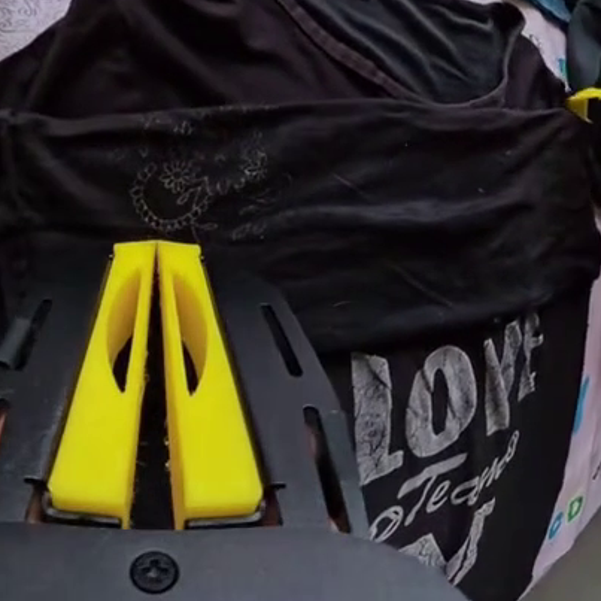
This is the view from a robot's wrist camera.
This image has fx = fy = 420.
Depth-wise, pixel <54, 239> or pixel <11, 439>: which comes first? Pixel <11, 439>
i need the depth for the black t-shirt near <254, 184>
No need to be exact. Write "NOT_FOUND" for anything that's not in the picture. 0.22 m
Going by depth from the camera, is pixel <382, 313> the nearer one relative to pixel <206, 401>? No
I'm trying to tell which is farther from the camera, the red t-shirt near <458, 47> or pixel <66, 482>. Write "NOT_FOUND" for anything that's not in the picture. NOT_FOUND
